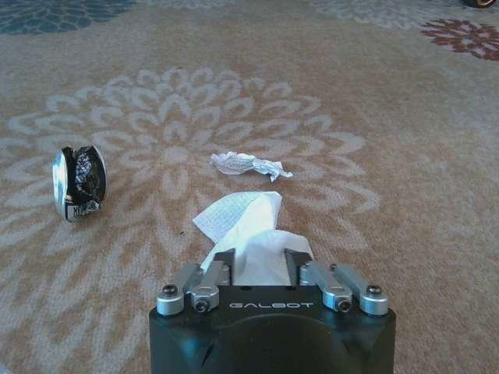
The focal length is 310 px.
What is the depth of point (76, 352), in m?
0.213
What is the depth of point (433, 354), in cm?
21.9
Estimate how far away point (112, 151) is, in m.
0.360
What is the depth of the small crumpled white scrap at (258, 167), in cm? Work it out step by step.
Actual span ≈ 8.9 cm
Edges: (211, 159), (291, 173)
Span in the image = √((291 - 211)² + (173 - 159)²) = 81 px
Depth = focal length · actual span / span in the image = 310 · 8.9 / 81 = 34.1 cm
